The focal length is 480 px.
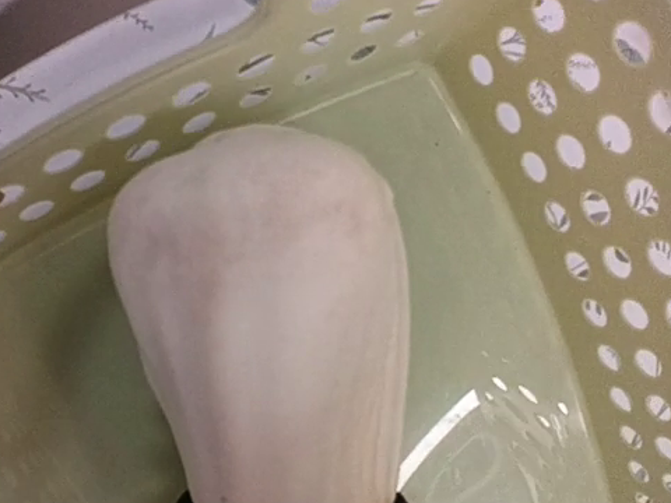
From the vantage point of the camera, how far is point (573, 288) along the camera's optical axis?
125 millimetres

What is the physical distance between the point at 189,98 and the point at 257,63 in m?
0.016

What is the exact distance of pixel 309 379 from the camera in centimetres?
7.2

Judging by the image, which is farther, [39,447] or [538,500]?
[538,500]

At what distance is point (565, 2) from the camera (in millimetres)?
83

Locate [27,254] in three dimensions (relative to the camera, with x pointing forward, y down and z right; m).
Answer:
(0.111, 0.000, -0.084)

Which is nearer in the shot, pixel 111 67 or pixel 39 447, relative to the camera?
pixel 111 67

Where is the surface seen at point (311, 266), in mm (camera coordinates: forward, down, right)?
(73, 2, -4)

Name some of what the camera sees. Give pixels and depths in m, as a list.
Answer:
- bok choy (269, 363): 0.071 m

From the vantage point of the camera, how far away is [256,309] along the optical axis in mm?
71

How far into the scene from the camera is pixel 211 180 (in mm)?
74

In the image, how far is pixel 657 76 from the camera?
0.073m

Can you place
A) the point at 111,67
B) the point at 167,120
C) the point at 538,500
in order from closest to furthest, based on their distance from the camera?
the point at 111,67 → the point at 167,120 → the point at 538,500

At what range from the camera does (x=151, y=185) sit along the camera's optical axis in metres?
0.076

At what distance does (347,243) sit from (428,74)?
0.277 feet

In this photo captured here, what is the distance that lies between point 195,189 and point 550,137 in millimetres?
86

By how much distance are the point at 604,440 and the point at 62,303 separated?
17.4 centimetres

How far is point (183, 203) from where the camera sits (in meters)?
0.073
